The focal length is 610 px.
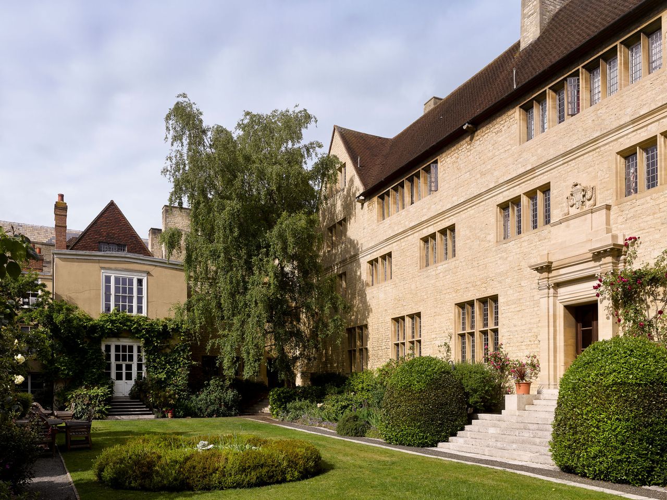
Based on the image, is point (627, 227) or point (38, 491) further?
point (627, 227)

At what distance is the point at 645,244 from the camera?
12.5 meters

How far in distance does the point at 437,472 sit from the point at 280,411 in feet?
44.5

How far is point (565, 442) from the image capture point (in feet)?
34.9

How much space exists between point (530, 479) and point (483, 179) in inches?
389

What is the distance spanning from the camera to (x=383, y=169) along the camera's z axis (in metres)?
25.5

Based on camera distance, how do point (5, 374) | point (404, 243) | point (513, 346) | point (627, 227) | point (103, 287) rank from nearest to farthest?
point (5, 374) → point (627, 227) → point (513, 346) → point (404, 243) → point (103, 287)

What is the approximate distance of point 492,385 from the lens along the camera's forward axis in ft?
51.5

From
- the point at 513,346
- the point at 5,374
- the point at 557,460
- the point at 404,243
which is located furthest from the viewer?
the point at 404,243

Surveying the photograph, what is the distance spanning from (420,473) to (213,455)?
11.9ft

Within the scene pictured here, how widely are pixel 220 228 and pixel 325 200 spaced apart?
252 inches

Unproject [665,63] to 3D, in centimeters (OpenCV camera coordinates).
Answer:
(674, -378, 1241)

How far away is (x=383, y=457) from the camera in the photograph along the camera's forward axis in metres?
12.8

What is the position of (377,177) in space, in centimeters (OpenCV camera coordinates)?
(183, -300, 2538)

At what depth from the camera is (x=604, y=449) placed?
9.91 meters

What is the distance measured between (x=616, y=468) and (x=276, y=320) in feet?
49.2

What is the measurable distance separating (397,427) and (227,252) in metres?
10.6

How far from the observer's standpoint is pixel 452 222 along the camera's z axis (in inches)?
758

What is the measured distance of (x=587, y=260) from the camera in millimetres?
13734

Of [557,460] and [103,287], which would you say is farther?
[103,287]

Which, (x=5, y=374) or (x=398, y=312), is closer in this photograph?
(x=5, y=374)

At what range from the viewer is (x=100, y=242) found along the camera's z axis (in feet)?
96.7

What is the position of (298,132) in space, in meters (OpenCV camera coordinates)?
(-1.39, -4.72, 24.47)
